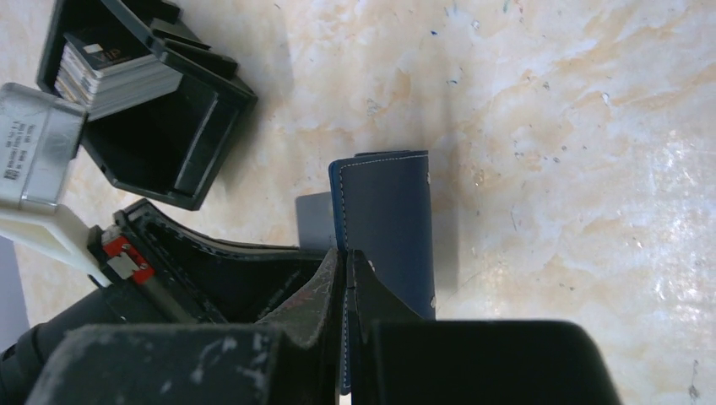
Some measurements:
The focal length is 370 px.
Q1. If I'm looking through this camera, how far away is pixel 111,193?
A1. 16.8 inches

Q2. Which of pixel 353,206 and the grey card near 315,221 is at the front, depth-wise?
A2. pixel 353,206

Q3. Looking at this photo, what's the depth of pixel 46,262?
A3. 20.8 inches

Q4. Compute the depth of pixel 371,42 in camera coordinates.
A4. 10.0 inches

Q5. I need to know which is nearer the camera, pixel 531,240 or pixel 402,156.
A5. pixel 402,156

